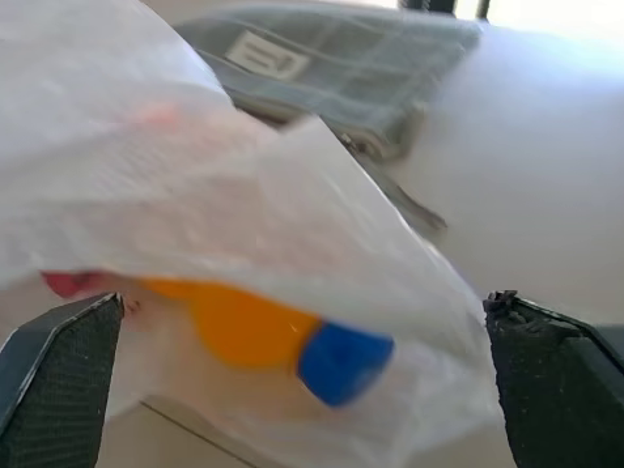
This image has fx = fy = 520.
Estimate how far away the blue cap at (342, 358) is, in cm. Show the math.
True size ≈ 2.4 cm
Edge pixels: (313, 336), (373, 382)
Apparent size = √((373 − 313)² + (382 − 336)²) = 76 px
Distance = focal length × true size / apparent size = 520 × 2.4 / 76 = 16.4 cm
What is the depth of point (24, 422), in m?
0.06
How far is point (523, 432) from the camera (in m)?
0.09
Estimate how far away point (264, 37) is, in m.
0.33
